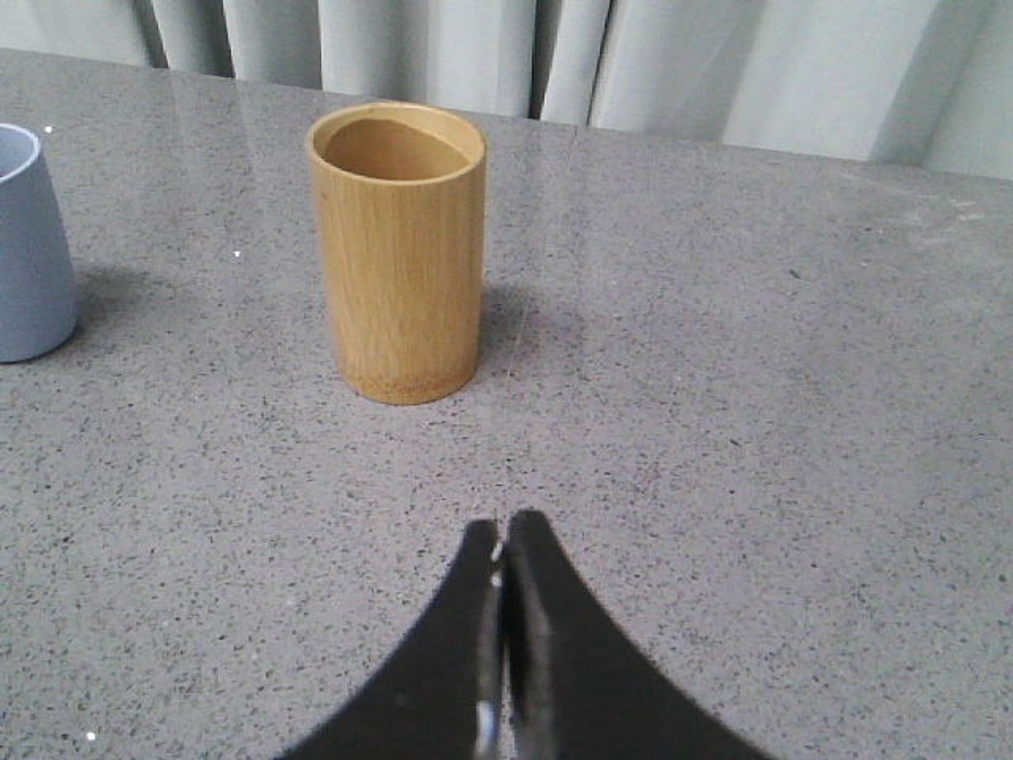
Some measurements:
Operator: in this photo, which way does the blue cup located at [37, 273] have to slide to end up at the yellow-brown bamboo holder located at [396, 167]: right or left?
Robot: right
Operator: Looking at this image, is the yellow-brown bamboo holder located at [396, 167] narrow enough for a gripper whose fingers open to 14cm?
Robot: yep
